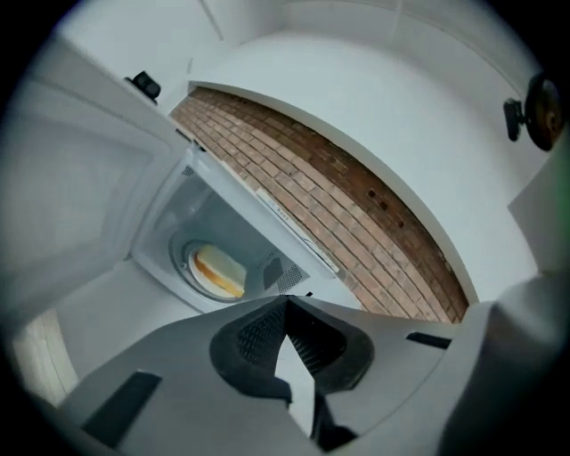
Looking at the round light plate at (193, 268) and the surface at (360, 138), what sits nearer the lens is the round light plate at (193, 268).
